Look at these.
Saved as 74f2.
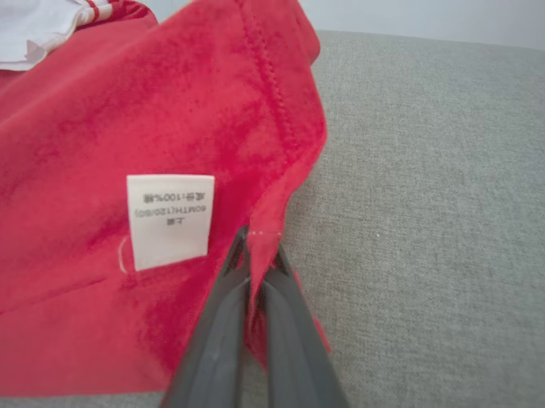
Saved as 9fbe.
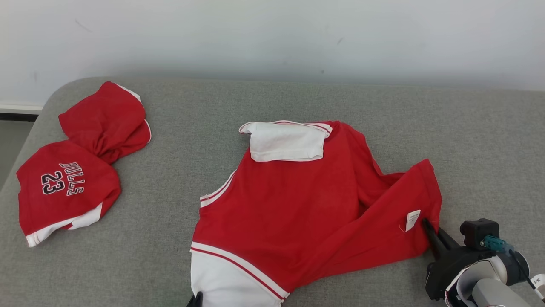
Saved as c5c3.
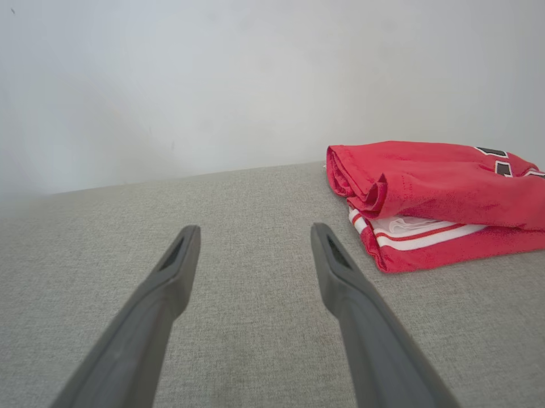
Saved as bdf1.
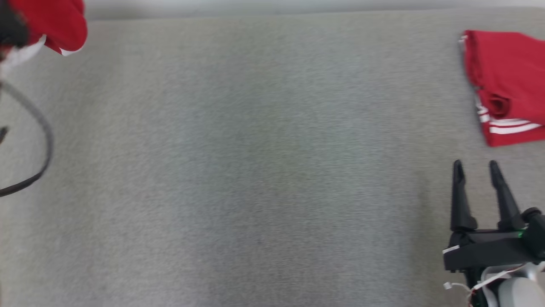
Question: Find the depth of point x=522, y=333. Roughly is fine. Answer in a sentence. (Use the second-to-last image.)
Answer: It's 16 cm away.

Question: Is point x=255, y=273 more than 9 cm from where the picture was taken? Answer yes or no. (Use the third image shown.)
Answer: yes

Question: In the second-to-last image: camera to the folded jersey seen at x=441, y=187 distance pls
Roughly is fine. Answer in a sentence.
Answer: It's 20 cm away.

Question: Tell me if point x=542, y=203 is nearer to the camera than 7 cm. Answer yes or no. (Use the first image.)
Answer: no

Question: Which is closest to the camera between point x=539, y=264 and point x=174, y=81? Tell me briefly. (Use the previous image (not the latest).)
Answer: point x=539, y=264

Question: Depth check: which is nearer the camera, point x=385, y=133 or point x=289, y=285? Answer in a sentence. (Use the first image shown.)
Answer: Point x=289, y=285 is the nearer one.

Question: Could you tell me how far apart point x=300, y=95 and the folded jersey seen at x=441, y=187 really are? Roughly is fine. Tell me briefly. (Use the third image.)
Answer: Best guess: 35 cm.

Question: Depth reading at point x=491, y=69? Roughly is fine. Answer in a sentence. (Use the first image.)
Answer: It's about 22 cm away.

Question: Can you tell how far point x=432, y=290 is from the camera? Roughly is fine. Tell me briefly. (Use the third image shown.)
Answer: Depth: 19 cm.

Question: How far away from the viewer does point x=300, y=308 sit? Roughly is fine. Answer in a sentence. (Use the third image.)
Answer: It's 18 cm away.

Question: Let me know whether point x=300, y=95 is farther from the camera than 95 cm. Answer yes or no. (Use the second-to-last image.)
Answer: no

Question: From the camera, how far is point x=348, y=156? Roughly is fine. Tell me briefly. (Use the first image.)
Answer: Approximately 15 cm.

